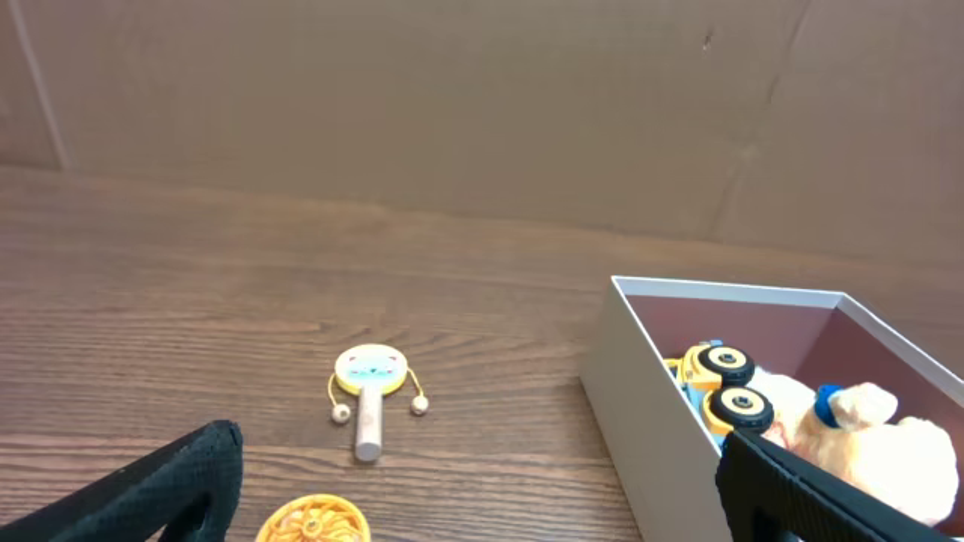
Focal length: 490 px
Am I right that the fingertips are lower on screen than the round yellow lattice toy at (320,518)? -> No.
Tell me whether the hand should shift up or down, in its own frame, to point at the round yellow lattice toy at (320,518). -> Move down.
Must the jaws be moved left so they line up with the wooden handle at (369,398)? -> Yes.
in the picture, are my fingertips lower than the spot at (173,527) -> No.
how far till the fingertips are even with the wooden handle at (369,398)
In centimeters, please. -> Roughly 17 cm.
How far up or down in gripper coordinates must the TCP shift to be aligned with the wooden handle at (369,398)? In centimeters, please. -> The gripper should go 14 cm down.
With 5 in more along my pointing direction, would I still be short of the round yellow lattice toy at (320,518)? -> No.
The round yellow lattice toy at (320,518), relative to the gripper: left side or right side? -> I'm going with left.
